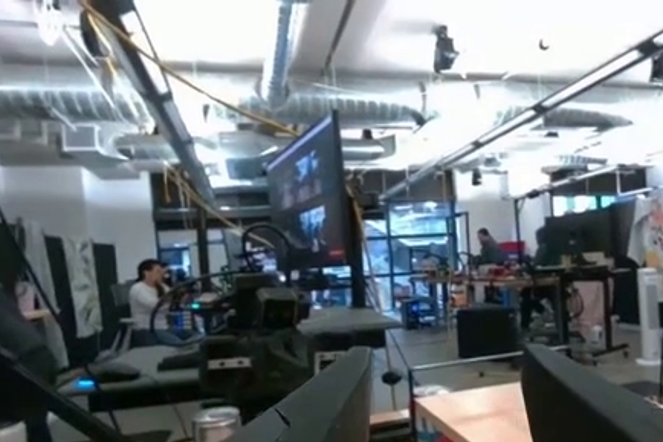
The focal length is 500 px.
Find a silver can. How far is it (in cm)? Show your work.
Pixel: (217, 421)
Opposite edges: (194, 434), (239, 412)
Span in pixels = √((239 - 194)² + (434 - 412)²) = 50 px
Real span ≈ 5.4 cm
Distance from the camera = focal length × real span / span in pixels = 500 × 5.4 / 50 = 54.0 cm
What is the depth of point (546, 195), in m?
5.18
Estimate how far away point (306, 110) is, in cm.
415.8
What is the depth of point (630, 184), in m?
5.16
